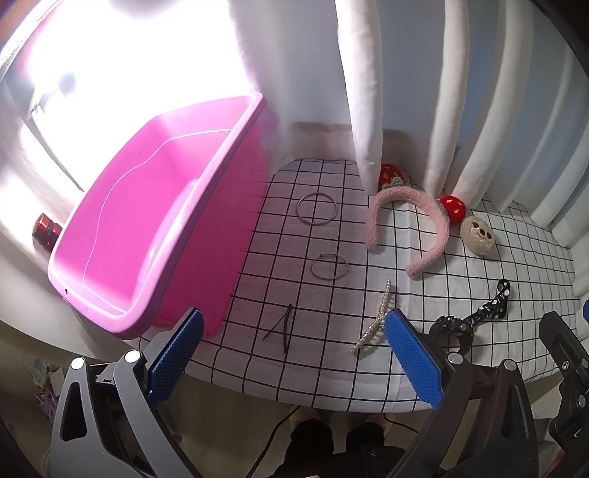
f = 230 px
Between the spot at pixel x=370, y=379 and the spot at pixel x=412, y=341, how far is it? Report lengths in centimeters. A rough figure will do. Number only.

22

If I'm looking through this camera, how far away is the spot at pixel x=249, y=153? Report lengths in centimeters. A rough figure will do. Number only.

29

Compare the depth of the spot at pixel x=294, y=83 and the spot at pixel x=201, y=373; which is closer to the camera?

spot at pixel x=201, y=373

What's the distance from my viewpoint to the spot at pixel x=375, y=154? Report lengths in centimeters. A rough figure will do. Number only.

33

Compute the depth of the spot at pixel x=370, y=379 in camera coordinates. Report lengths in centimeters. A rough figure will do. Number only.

24

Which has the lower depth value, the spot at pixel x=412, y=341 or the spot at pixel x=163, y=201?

spot at pixel x=412, y=341

